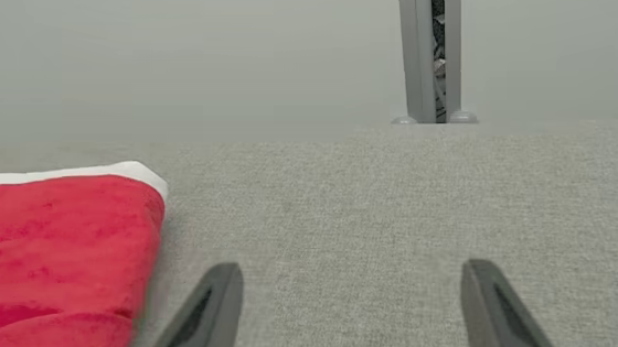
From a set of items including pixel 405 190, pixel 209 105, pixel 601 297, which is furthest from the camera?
pixel 209 105

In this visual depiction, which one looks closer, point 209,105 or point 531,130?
point 531,130

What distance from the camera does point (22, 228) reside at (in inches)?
9.48

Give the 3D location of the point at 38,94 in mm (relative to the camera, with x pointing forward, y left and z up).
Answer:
(799, 378, 109)

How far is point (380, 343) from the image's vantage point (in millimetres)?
205

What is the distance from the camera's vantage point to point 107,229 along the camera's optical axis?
24.6 cm

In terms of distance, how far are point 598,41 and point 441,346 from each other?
51.8 centimetres

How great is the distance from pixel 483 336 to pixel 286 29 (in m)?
0.613

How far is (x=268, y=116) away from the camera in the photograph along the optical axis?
72.7 cm

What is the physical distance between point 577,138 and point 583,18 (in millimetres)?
316

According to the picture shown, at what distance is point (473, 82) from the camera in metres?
0.655

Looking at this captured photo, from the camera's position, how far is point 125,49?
0.730 meters

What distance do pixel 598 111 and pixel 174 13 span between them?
1.695 feet

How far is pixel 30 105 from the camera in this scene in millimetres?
809

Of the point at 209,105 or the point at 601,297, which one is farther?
the point at 209,105

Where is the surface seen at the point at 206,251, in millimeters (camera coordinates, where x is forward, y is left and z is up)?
(279, 52, -40)

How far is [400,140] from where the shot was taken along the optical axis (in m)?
0.372

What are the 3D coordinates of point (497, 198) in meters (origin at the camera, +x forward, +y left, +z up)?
(0.278, -0.098, -0.013)

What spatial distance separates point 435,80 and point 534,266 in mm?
470

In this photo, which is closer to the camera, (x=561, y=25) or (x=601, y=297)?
(x=601, y=297)

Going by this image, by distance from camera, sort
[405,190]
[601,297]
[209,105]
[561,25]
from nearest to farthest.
[601,297] → [405,190] → [561,25] → [209,105]

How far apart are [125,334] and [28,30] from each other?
66.3 centimetres

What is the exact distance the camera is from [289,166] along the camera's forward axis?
0.355 metres
